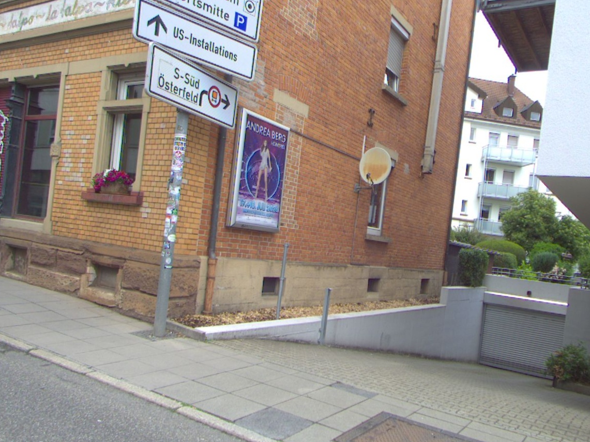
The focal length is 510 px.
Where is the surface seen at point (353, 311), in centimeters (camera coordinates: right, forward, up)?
(132, 1123, -194)

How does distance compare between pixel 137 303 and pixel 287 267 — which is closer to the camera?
pixel 137 303

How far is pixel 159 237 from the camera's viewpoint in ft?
25.5

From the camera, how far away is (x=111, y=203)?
27.7 feet

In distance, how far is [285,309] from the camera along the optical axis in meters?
9.71

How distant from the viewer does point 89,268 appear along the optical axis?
8639 millimetres

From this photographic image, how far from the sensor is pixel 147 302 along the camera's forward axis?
7.61 metres

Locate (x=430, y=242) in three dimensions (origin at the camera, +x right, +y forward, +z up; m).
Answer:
(4.38, 16.16, -0.68)

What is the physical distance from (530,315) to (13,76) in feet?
55.8

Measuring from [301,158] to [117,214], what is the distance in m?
3.58

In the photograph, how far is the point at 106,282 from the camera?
339 inches

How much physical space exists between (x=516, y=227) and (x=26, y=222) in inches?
1312

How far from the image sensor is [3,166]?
431 inches

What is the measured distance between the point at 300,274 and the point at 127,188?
143 inches

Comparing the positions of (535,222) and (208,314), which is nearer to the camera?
(208,314)

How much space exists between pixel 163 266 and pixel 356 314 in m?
5.05

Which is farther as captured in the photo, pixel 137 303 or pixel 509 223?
pixel 509 223

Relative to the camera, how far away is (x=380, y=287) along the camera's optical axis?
1330cm

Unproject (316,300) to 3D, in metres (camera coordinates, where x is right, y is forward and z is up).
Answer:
(0.46, 10.74, -1.62)

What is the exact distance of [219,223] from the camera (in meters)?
8.36

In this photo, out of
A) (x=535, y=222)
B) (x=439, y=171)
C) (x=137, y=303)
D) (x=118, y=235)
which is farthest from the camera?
(x=535, y=222)

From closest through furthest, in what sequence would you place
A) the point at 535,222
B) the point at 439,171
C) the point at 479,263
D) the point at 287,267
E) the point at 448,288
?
the point at 287,267, the point at 448,288, the point at 439,171, the point at 479,263, the point at 535,222

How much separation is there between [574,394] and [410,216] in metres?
6.11
